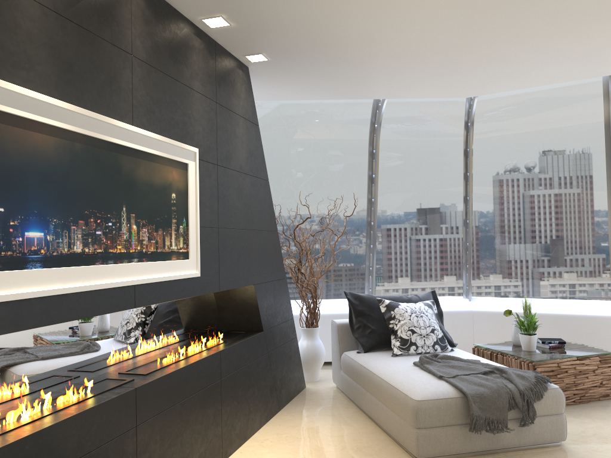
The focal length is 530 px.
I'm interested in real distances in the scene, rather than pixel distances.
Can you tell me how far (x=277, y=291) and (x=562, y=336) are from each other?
11.3 ft

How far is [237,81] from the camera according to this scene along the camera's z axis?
401cm

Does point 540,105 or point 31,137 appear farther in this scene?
point 540,105

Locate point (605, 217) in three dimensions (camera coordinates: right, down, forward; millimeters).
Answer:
(3389, -125, 5980)

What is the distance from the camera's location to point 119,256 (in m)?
2.57

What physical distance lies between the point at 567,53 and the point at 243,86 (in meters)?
2.52

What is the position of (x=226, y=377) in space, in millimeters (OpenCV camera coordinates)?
(-550, 1031, 3680)

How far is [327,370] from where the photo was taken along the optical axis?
6.17 meters

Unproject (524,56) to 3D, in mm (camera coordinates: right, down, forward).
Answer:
(1707, -1348, 4130)

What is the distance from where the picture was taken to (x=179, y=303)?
12.5 feet

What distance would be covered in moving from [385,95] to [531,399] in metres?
2.99

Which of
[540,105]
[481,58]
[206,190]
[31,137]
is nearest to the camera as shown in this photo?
[31,137]

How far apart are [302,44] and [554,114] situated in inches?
138

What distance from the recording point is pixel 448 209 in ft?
21.9

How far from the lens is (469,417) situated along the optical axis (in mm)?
3586

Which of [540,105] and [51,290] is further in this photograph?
[540,105]

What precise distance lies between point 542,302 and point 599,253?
848 mm

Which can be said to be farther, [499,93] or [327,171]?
[327,171]

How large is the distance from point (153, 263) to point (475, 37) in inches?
106

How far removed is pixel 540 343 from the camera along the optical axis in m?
5.18

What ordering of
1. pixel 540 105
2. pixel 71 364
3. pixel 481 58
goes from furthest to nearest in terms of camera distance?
pixel 540 105 → pixel 481 58 → pixel 71 364

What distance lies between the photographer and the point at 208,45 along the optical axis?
11.7 ft

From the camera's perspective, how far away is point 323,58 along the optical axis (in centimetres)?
407
